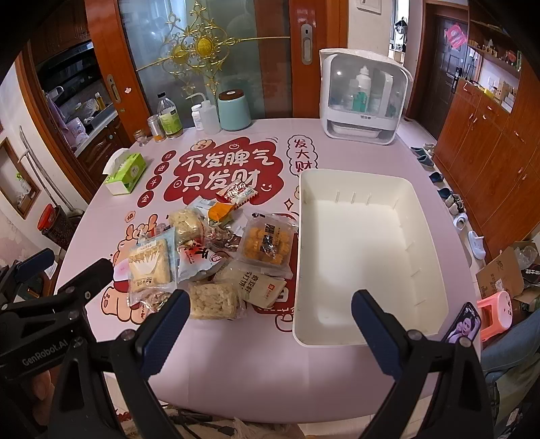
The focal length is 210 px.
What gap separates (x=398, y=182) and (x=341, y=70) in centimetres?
35.7

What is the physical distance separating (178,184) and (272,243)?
34.7 centimetres

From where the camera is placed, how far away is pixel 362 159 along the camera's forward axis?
0.535 meters

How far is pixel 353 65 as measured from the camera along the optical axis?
40.9 cm

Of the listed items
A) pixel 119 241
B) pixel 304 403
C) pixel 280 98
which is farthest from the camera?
pixel 280 98

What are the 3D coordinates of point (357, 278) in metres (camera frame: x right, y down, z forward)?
(0.158, 0.082, 0.345)

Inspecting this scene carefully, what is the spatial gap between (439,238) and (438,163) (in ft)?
6.460

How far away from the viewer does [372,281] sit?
33.8cm

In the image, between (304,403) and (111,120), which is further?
(111,120)

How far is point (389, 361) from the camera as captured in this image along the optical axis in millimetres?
63

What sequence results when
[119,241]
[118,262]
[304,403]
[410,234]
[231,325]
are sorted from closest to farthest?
1. [304,403]
2. [231,325]
3. [410,234]
4. [118,262]
5. [119,241]

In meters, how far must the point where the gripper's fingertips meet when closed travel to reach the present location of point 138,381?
0.097

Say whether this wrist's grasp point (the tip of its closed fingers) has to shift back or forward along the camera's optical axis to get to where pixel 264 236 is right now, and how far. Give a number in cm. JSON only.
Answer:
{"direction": "forward", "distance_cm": 22.2}

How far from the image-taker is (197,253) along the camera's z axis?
34.2 cm

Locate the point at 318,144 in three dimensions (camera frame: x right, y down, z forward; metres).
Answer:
(0.148, -0.272, 0.582)

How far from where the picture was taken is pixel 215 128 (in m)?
0.655

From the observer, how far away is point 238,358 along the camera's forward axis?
285 millimetres

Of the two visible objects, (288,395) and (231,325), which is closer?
(288,395)

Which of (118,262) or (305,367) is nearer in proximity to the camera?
(305,367)

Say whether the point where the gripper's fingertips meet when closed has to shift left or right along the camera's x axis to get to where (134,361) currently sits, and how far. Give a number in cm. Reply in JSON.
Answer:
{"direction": "left", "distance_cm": 5.1}

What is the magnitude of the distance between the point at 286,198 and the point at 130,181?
0.479m

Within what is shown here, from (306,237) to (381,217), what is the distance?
0.186m

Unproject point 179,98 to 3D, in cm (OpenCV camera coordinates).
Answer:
(-36.9, -54.2, 64.5)

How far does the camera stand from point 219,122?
650 mm

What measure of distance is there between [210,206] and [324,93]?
45.0cm

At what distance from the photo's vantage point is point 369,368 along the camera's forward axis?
0.837 feet

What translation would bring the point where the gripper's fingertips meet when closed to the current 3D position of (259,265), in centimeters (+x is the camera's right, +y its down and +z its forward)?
(-1.9, 1.8, 21.5)
